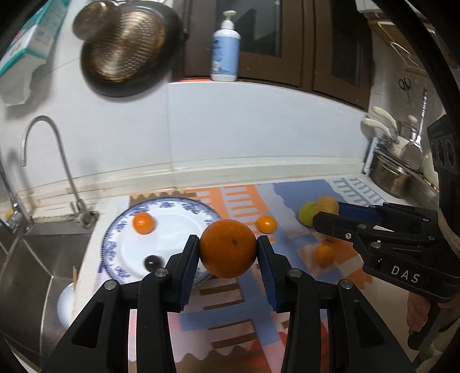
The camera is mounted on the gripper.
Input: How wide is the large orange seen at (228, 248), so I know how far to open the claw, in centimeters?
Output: Something like 3.6 centimeters.
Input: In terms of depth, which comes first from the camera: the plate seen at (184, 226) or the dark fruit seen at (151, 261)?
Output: The dark fruit sits closer.
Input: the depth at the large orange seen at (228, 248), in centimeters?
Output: Looks like 9.8 centimeters.
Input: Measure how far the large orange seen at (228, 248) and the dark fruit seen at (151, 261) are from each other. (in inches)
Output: The distance is about 6.6 inches.
